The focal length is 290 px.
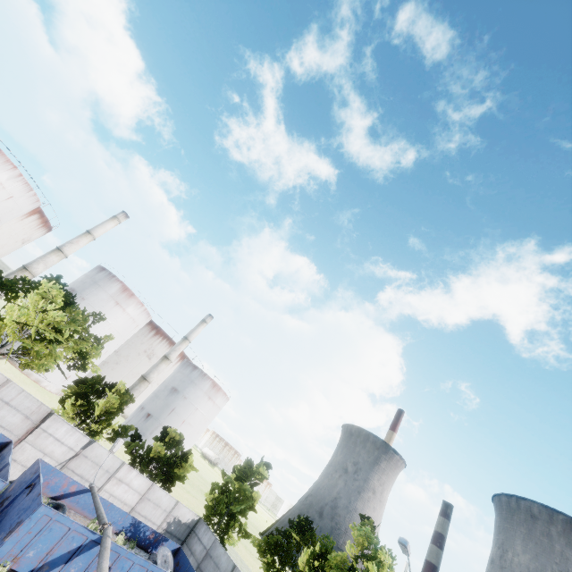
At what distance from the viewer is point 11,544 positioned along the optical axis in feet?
36.9

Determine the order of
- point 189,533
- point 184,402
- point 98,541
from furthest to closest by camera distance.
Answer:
point 184,402, point 189,533, point 98,541

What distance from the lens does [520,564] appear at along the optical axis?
2457 inches

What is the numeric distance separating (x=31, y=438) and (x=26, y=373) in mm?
29826

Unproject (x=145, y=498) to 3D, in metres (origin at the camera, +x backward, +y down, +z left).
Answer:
(-21.06, 15.63, 10.37)

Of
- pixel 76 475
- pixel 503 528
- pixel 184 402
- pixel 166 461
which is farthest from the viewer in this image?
pixel 503 528

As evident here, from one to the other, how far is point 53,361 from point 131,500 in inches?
449

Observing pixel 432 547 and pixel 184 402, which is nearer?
pixel 184 402

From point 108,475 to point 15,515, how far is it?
818 cm

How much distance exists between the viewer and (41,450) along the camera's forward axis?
17.2 m

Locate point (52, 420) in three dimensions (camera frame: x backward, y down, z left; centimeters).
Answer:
(-1747, 822, 1428)

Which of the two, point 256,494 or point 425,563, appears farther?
point 425,563

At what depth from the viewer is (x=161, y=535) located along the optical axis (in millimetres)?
19062

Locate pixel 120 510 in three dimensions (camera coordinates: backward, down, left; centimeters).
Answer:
(-1750, 1375, 1014)

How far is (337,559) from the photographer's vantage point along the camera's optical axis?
18.0 m

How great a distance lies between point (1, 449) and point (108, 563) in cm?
779

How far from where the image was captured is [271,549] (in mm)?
21828

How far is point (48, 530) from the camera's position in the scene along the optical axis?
474 inches

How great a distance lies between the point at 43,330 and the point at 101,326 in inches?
1124

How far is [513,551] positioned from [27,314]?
332 ft

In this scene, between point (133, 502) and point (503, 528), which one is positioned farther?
point (503, 528)

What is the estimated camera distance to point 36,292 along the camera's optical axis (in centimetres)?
1845

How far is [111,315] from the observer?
45.4 metres
